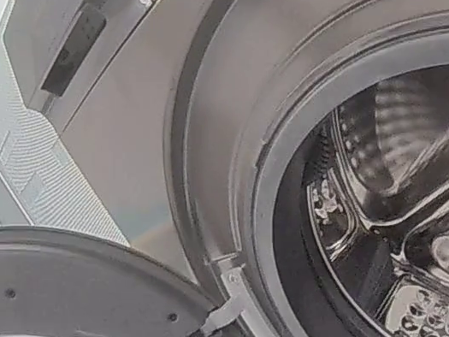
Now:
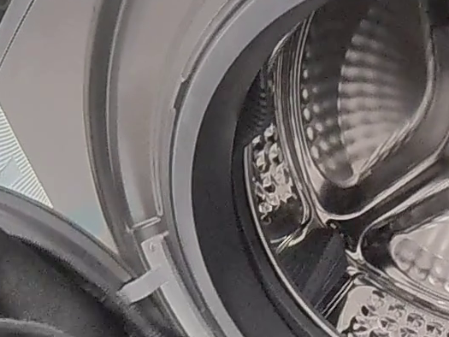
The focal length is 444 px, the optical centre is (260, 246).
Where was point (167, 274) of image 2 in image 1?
[246, 302]
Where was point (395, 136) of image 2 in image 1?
[432, 149]
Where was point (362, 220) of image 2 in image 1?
[404, 225]
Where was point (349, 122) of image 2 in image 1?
[387, 137]
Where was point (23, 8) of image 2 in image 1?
[95, 73]
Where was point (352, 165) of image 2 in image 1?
[391, 173]
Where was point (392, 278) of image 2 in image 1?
[437, 277]
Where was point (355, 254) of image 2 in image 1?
[399, 256]
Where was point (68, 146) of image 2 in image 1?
[146, 193]
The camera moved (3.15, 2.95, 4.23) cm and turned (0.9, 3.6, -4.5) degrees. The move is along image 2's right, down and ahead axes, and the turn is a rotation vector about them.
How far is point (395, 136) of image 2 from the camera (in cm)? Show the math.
Match in image 1: (432, 149)
Lens distortion: too large to triangulate
Depth by eye ≈ 47.6 cm
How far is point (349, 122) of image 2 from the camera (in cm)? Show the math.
Match in image 1: (387, 137)
Lens distortion: too large to triangulate
Depth by eye ≈ 50.7 cm
